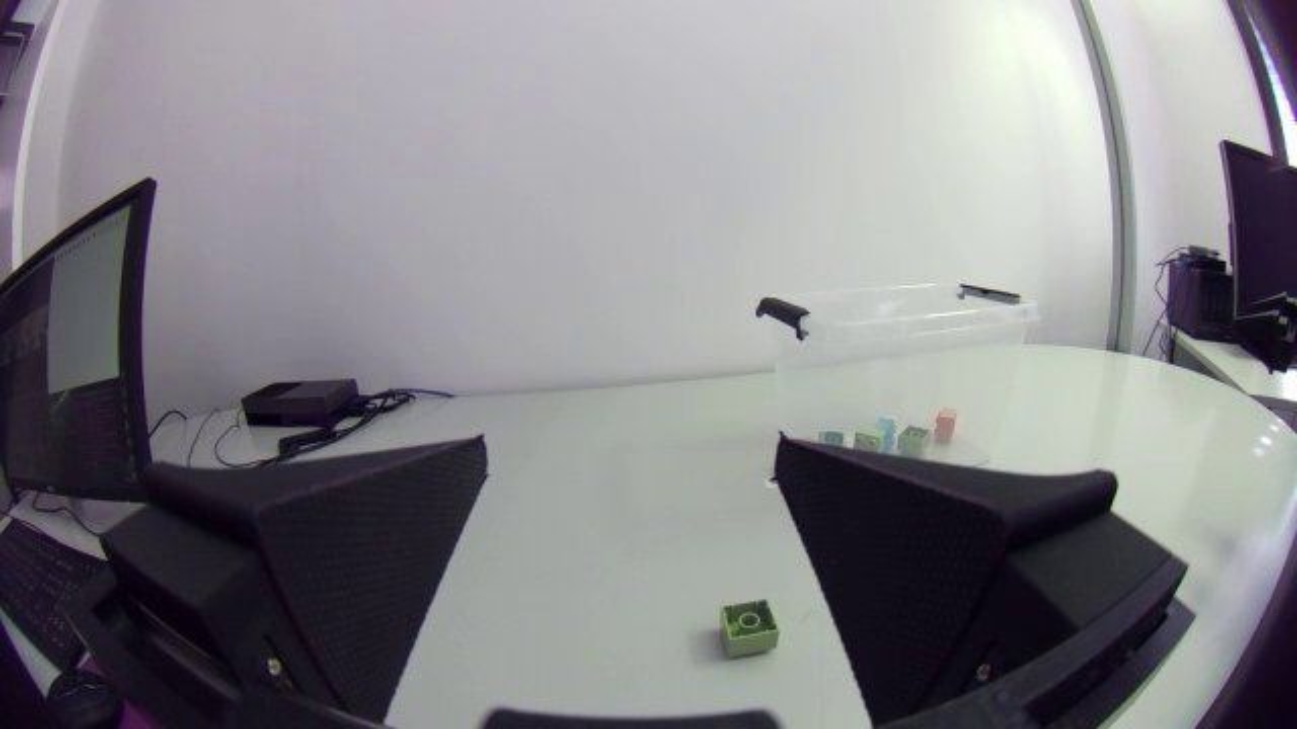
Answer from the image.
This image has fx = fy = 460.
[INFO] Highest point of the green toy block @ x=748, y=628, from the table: 23 mm
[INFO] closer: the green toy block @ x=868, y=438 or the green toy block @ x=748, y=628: the green toy block @ x=748, y=628
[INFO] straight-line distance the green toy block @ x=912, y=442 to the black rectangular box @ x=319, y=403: 852 mm
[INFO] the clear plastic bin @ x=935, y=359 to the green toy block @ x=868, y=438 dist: 95 mm
